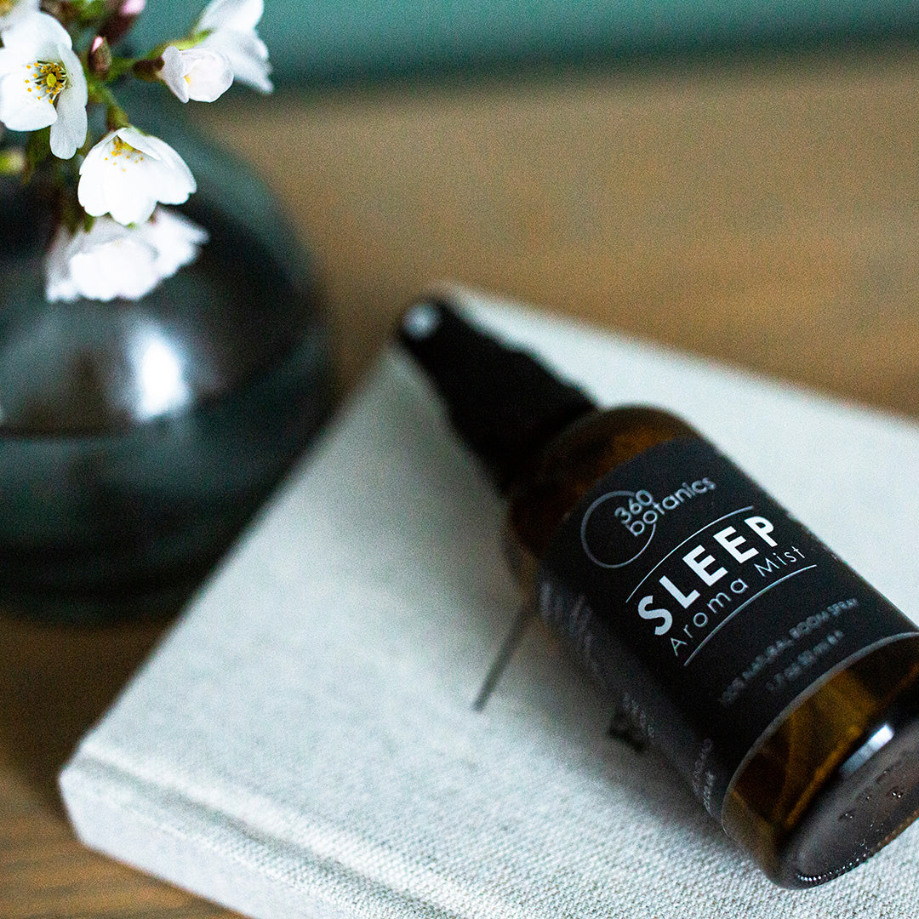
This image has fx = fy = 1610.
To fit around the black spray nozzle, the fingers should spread 0.02 metres.
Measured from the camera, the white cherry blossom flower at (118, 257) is 0.30 metres away.
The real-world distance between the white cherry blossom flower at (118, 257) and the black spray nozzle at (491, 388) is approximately 0.09 metres.
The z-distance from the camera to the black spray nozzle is 0.34 metres.
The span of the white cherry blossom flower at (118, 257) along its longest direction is 0.03 metres.
